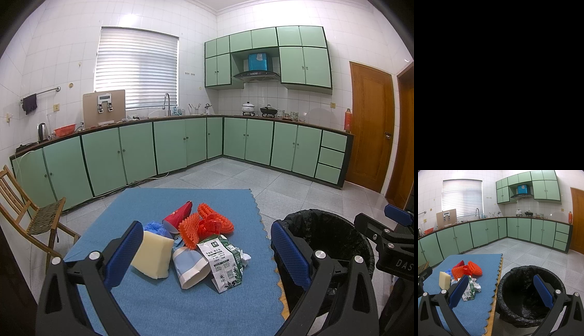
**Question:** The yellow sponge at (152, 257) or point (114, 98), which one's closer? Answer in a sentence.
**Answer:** Looking at point (114, 98) and the yellow sponge at (152, 257), the camera sits closer to the yellow sponge at (152, 257).

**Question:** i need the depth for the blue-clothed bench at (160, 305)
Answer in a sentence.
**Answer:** The blue-clothed bench at (160, 305) appears at a camera distance of 21.2 cm.

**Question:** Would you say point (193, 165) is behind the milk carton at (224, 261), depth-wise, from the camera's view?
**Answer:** yes

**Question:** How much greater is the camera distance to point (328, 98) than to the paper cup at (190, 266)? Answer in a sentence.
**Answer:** The extra depth of point (328, 98) over the paper cup at (190, 266) is 142.2 cm.

